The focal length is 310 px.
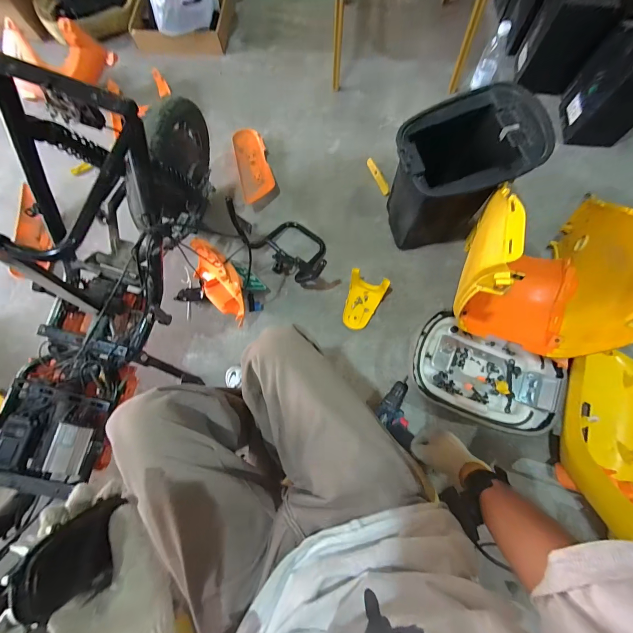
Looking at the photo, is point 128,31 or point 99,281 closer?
point 99,281

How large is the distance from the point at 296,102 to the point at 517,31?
85.9 cm

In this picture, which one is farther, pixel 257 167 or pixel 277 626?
pixel 257 167

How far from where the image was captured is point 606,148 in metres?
1.076

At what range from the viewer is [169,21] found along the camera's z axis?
3.666ft

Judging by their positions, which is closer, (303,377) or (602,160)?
(303,377)

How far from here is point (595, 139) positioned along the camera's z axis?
1.037 m

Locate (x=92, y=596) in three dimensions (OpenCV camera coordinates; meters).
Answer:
(-0.191, 0.239, 0.262)

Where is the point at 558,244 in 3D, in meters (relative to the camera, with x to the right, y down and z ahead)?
(0.720, -0.216, 0.914)

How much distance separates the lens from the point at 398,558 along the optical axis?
0.368 meters

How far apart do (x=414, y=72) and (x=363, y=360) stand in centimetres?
114.6

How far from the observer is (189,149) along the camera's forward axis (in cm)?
87.2

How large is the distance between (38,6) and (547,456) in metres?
2.343

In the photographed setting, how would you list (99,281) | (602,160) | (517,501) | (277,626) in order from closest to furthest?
(277,626) < (517,501) < (99,281) < (602,160)

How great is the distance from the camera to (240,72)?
3.963 feet

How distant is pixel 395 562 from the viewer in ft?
1.200

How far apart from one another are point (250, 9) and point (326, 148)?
763mm

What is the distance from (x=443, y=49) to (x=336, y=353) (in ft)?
4.143

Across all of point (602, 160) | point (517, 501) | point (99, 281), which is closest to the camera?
point (517, 501)

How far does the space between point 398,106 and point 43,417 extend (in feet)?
4.690

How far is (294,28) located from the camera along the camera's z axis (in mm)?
1274

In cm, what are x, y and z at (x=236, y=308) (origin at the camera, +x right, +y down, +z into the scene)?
(-23.4, -2.3, 89.2)

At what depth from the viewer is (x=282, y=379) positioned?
0.471 meters
